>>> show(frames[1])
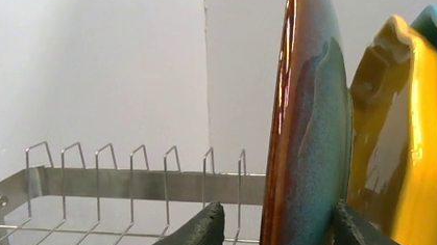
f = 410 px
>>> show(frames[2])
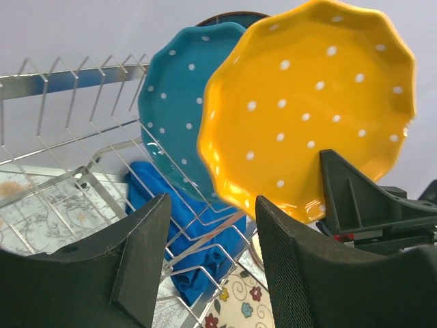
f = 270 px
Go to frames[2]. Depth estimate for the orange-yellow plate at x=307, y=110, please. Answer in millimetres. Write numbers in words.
two hundred thirty-eight millimetres
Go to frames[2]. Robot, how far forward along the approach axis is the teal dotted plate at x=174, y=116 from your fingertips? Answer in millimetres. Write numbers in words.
one hundred sixty-seven millimetres
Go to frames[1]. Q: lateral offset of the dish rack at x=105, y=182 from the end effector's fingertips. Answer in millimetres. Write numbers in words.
left one hundred fifty-three millimetres
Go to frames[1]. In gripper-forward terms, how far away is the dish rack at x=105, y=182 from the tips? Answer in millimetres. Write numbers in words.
one hundred thirty millimetres
